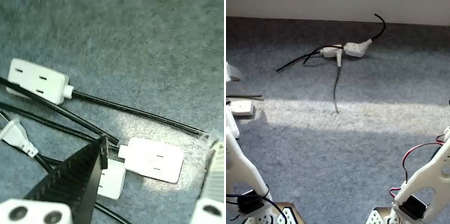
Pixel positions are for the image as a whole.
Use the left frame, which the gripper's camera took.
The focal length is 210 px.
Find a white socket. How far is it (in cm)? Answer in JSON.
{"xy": [153, 159], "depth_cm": 19.8}
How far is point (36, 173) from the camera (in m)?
0.226
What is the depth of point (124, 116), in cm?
20.7
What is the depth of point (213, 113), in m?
0.199
